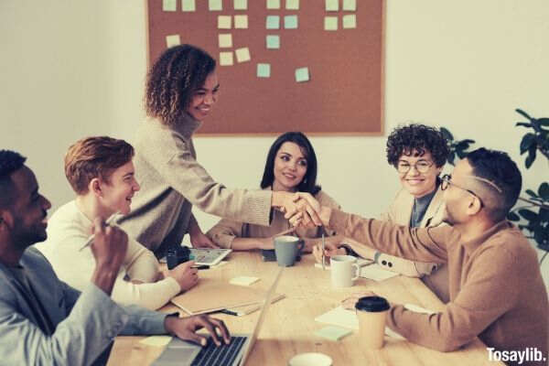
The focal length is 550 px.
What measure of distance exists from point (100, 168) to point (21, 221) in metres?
0.57

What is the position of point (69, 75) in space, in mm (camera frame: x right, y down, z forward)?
(-1306, -684, 3467)

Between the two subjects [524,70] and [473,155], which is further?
[524,70]

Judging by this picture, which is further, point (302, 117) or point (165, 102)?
point (302, 117)

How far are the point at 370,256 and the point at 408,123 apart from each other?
1.57 meters

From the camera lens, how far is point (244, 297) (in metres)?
1.69

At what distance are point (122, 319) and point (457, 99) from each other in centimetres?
290

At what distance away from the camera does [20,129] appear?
346cm

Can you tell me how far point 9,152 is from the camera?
1225 millimetres

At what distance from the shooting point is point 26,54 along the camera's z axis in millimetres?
3420

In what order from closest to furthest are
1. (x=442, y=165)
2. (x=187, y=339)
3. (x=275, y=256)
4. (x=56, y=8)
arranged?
(x=187, y=339) < (x=275, y=256) < (x=442, y=165) < (x=56, y=8)

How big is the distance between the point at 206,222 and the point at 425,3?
6.53 ft

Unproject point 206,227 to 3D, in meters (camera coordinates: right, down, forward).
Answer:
(-0.45, 0.30, 3.62)

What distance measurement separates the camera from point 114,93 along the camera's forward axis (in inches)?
137

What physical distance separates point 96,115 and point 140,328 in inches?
92.9

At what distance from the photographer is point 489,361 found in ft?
4.17

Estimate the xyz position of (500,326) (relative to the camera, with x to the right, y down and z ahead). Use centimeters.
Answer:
(60, 38, 144)

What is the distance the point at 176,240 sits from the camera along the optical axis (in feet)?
7.68

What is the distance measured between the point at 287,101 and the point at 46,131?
156 cm

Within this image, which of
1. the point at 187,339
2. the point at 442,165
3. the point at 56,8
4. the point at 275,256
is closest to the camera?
the point at 187,339

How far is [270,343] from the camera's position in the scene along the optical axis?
4.53 ft

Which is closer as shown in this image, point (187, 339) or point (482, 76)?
point (187, 339)

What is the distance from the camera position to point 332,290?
1802 mm
